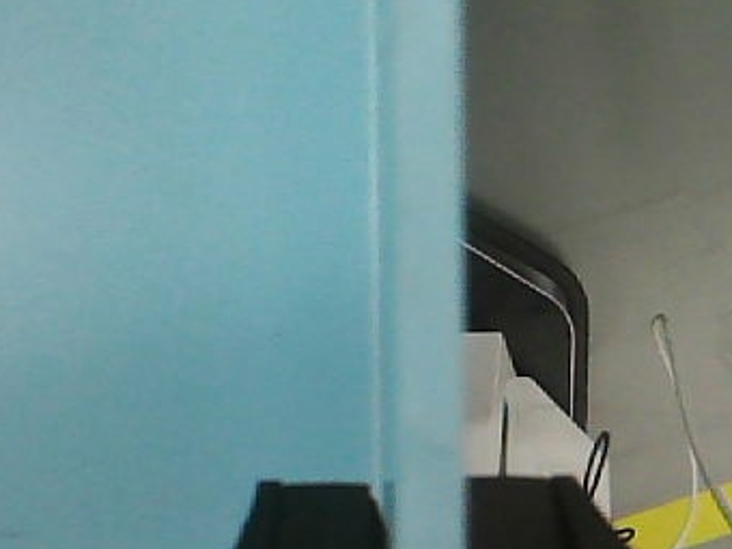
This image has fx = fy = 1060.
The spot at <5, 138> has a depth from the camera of 19.1 cm.
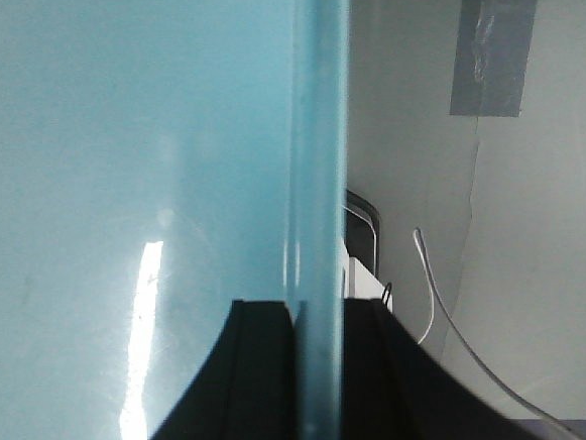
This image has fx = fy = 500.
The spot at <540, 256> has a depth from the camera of 102.1 cm.
